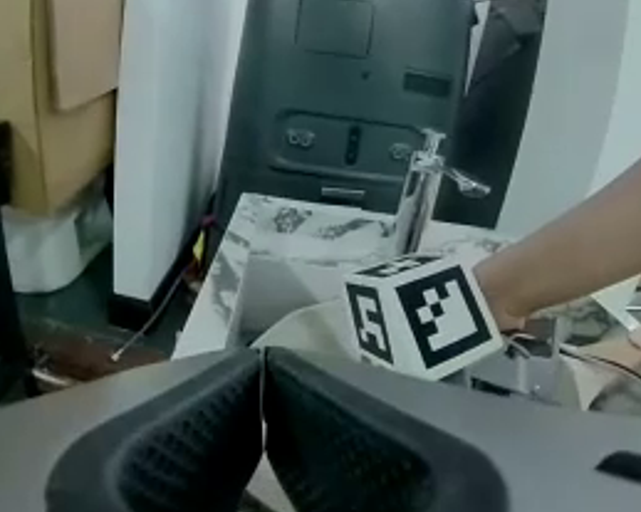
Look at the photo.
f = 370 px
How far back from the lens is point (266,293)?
Looking through the camera, point (266,293) is about 48.3 centimetres away.
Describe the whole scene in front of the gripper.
A sink with a shiny metal faucet is set in a white and grey marble-patterned counter, with a large dark panel standing behind it. A person's arm reaches in from the right near a white cube with black square markers. Brown boxes and a white bag or container are off to the left.
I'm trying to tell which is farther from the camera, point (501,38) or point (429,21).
Between point (501,38) and point (429,21), the greater distance from the camera belongs to point (501,38).
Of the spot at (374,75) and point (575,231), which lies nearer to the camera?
Depth-wise, of the spot at (374,75) and point (575,231), the nearer is point (575,231).
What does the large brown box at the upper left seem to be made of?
Cardboard
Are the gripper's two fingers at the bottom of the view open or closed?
The two fingers look closed, with their tips together.
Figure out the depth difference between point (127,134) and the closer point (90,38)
Along the viewing axis, point (127,134) lies beyond point (90,38) by 19.2 centimetres.
